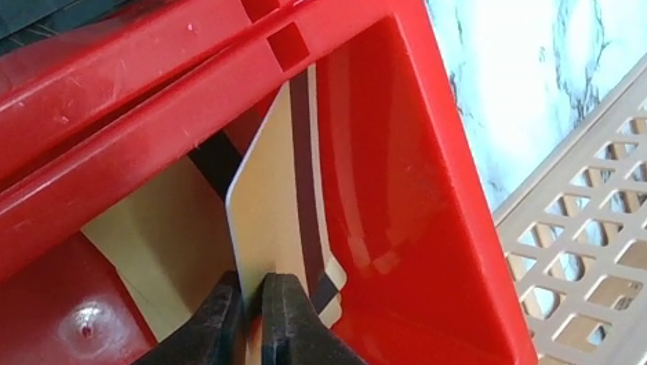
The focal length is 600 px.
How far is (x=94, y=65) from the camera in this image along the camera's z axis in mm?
90

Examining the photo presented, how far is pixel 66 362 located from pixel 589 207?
0.674 feet

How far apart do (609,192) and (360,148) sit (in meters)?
0.146

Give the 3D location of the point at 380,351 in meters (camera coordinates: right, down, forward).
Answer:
(0.018, 0.053, 0.187)

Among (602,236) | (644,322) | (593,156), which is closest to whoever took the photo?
(644,322)

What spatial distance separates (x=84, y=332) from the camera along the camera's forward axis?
0.166m

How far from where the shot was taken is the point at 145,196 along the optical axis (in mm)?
161

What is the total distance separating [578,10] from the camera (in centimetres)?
29.2

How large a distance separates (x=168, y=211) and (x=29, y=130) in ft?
0.271

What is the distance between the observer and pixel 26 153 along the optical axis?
8.5cm

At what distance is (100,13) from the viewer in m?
0.153

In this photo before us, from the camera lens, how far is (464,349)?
172 mm

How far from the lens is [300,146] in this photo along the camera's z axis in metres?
0.150

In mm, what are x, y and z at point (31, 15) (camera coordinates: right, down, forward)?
(-72, -41, 144)

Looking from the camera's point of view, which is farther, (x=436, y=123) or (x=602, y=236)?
(x=602, y=236)

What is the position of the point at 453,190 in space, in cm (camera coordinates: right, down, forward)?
(3.0, 0.2, 14.3)

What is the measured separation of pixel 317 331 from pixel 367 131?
0.214 feet

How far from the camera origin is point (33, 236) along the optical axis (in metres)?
0.086

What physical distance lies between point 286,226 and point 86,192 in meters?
0.067

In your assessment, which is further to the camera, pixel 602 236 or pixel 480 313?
pixel 602 236

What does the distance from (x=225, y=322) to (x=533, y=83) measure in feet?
0.715

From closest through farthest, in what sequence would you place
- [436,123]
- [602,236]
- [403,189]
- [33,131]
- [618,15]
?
[33,131] < [436,123] < [403,189] < [602,236] < [618,15]

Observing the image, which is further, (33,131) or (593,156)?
(593,156)
